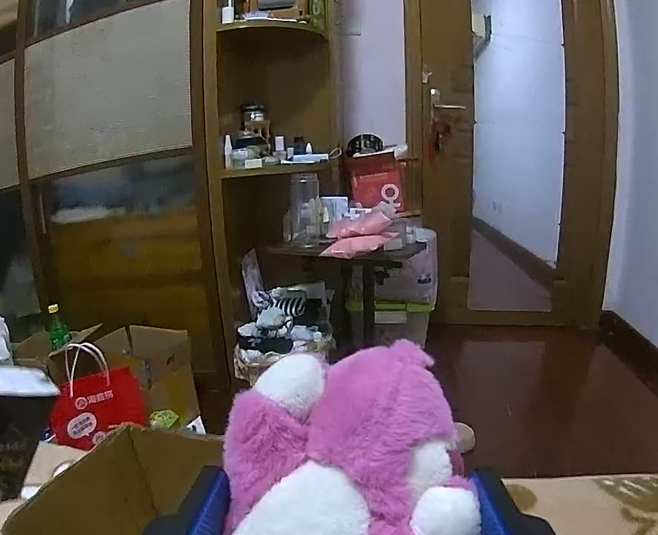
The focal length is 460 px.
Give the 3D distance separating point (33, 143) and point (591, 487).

1686mm

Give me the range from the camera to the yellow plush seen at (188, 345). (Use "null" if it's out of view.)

null

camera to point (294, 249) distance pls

1220mm

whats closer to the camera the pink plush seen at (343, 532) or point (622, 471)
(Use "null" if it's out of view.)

The pink plush seen at (343, 532)

